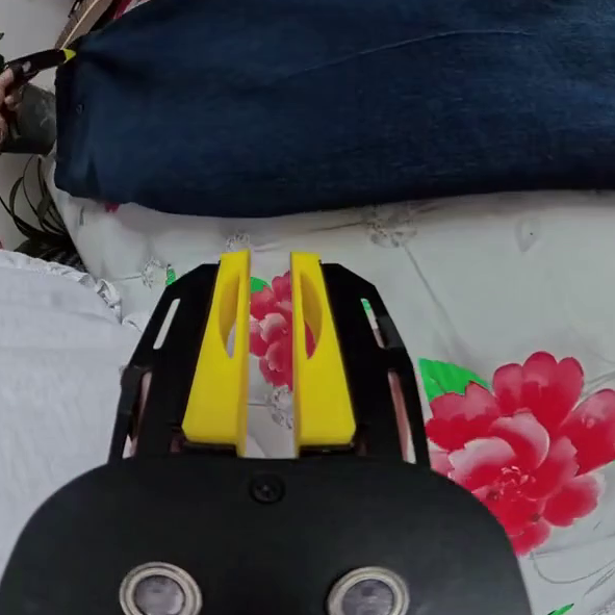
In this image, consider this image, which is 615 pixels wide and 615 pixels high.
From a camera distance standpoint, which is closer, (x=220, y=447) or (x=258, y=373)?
(x=220, y=447)

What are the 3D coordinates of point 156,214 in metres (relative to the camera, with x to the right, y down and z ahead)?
(-0.154, -0.093, 0.261)

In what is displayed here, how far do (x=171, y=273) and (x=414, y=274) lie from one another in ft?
0.69

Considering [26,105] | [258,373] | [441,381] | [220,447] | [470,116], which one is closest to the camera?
[220,447]

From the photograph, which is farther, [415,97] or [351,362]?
[415,97]

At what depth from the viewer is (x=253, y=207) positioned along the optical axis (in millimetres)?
187

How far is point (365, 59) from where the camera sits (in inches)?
4.99

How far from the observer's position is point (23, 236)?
699 mm

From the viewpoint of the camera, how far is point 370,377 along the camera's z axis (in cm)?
7.8

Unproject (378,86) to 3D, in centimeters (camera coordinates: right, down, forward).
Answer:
(4.4, -11.6, 12.8)

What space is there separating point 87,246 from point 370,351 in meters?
0.46

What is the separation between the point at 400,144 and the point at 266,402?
182mm

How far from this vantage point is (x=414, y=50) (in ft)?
0.37

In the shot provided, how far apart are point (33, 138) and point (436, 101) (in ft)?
2.89

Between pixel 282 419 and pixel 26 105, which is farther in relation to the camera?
pixel 26 105

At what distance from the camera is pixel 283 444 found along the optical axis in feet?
0.65

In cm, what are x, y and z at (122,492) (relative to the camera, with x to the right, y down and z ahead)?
(-3.3, 3.7, 4.3)

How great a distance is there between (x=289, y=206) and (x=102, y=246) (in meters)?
0.31

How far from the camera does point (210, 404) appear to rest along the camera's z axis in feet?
0.22

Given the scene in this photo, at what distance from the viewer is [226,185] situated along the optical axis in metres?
0.18

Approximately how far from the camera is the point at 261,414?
0.671 feet

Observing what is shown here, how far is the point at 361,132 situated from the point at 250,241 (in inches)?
4.27

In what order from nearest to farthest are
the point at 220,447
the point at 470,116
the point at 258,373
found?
the point at 220,447 < the point at 470,116 < the point at 258,373
